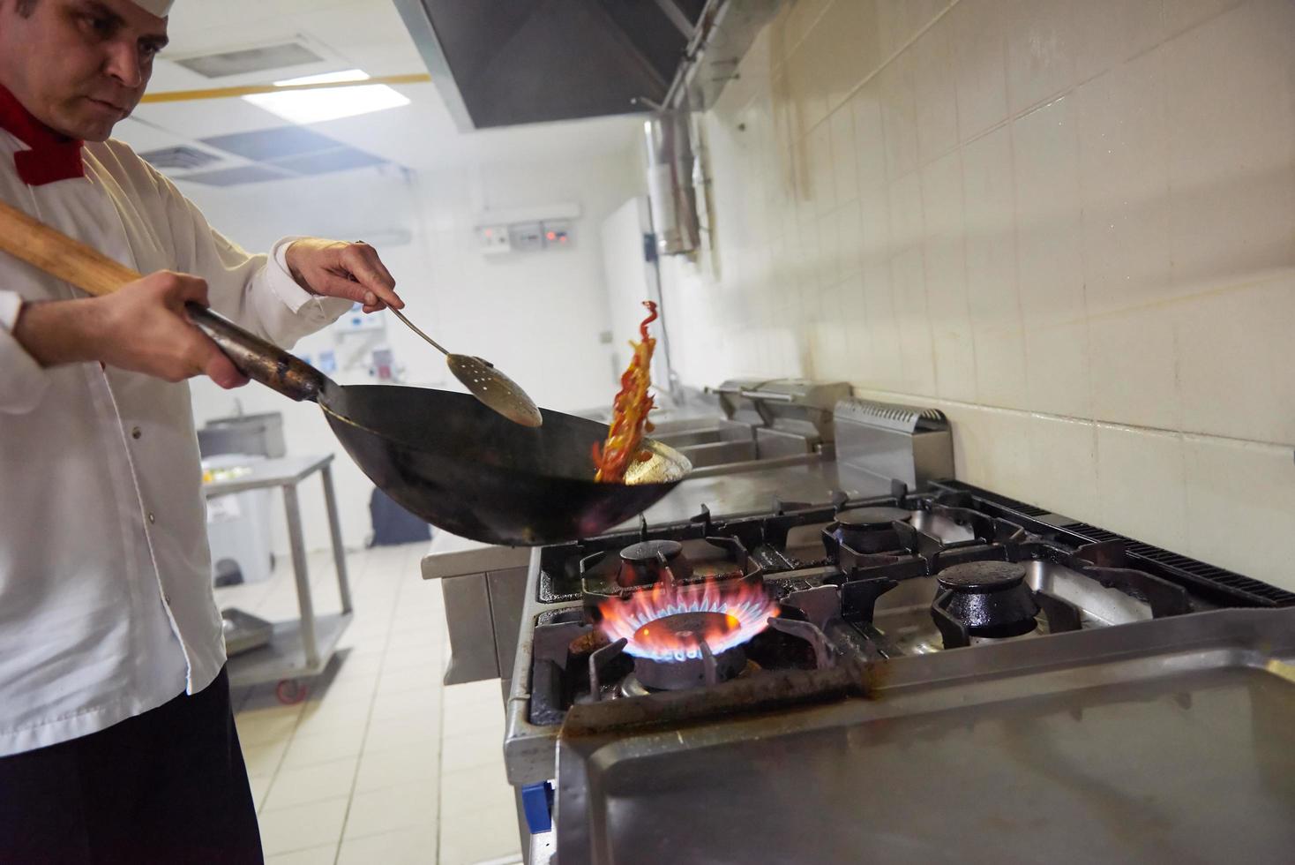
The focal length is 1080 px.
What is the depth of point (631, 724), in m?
1.034
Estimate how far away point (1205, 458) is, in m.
1.262
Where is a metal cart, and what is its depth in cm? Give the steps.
Pixel: (306, 631)
Edges: (290, 457), (295, 701)
Span in the image = √((295 − 290)² + (701 − 457)²) = 244 px
True span ≈ 87.9 cm
Depth = focal length × true span / span in the image = 1080 × 87.9 / 244 = 389.1 cm
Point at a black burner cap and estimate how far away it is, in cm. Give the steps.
Pixel: (982, 576)
Edges: (937, 578), (1024, 574)
Span in the image = √((1024 − 937)² + (578 − 574)²) = 87 px
True span ≈ 9.9 cm
Depth = focal length × true span / span in the image = 1080 × 9.9 / 87 = 122.9 cm
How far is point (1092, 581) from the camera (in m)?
1.267
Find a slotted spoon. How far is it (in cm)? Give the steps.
Pixel: (486, 382)
Edges: (387, 307), (542, 424)
Span in the image = √((542 − 387)² + (424 − 307)²) = 194 px
True span ≈ 24.8 cm
Depth = focal length × true span / span in the image = 1080 × 24.8 / 194 = 138.1 cm
